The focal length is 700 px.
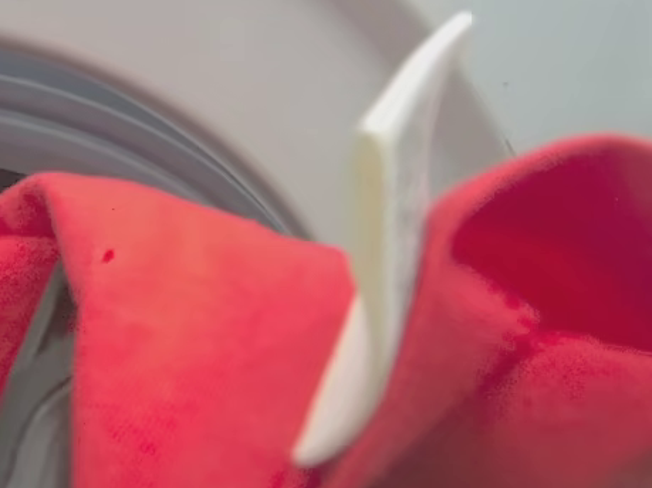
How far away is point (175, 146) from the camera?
0.559ft

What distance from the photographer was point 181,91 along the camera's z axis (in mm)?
165

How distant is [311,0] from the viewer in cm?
17.1

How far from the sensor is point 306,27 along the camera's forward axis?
17.4 centimetres

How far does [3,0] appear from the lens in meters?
0.134

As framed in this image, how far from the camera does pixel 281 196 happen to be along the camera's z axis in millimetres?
194

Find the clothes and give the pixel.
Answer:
(192, 365)

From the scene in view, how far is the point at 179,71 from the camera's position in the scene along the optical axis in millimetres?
163
